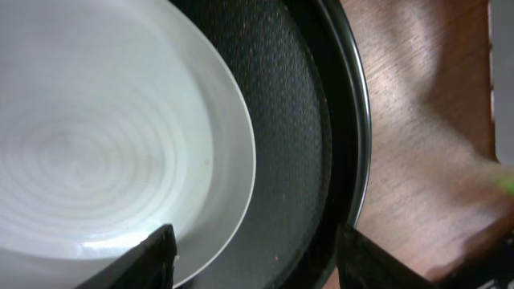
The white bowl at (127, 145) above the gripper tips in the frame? Yes
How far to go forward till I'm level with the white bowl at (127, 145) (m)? 0.057 m
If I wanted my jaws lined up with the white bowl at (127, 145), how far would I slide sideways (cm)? Left: 7.0 cm
